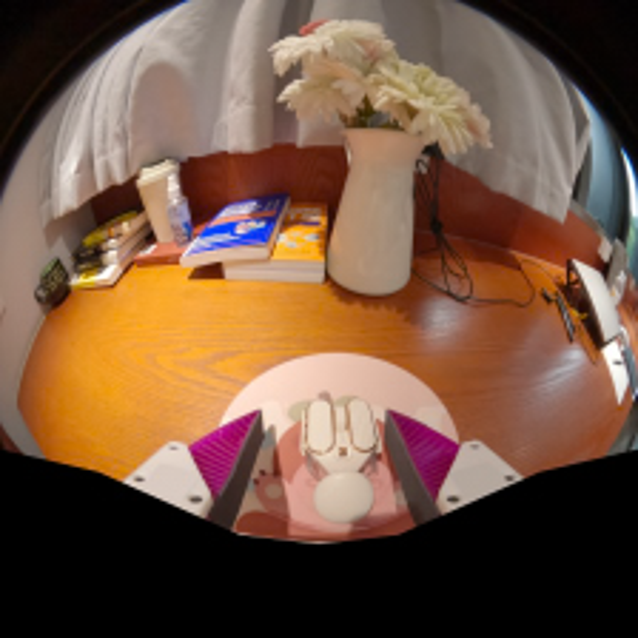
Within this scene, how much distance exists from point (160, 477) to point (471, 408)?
276mm

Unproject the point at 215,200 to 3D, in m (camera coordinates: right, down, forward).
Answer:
(-0.228, -0.256, 0.467)

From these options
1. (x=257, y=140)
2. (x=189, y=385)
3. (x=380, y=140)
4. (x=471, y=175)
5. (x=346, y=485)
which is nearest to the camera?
(x=346, y=485)

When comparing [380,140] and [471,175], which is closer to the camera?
[380,140]

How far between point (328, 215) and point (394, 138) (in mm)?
290

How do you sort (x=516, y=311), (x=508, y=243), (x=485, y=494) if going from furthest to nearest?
(x=508, y=243), (x=516, y=311), (x=485, y=494)

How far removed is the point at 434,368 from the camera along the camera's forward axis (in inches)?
10.13

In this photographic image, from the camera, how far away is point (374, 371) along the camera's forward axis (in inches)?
9.96

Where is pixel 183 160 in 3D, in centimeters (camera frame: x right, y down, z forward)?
(-28.9, -33.4, 38.8)

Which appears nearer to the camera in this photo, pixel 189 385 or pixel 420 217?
pixel 189 385

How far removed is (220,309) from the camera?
0.318 metres

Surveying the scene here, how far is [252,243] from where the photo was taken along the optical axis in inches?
12.59

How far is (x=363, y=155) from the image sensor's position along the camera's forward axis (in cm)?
22.6

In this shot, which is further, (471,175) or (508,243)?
(508,243)

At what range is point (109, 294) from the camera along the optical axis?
1.119 ft

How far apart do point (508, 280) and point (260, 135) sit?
50.7 centimetres

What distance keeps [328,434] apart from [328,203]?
0.440 metres

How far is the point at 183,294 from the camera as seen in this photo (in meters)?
0.337

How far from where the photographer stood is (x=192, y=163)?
398 mm

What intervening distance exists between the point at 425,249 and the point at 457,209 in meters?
0.142

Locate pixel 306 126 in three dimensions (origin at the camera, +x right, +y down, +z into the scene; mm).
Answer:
(-19, -278, 281)

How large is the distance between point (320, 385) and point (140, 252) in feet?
1.445

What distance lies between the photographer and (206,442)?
106 mm
